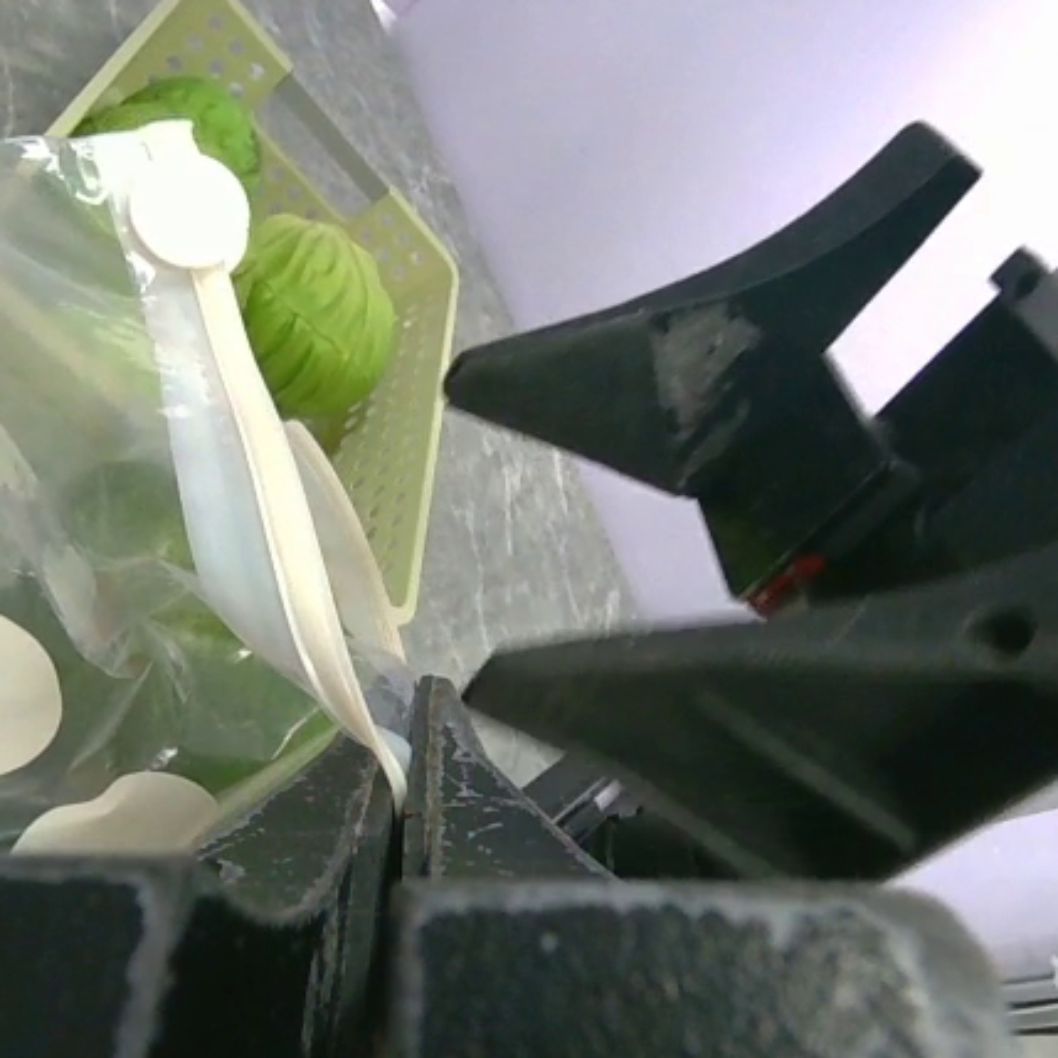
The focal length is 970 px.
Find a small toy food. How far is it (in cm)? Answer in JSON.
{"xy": [309, 292], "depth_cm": 44.1}
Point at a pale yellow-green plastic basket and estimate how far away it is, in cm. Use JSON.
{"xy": [200, 33], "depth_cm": 48.0}
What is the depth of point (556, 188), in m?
0.879
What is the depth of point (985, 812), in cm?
15.7
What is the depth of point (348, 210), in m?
0.558
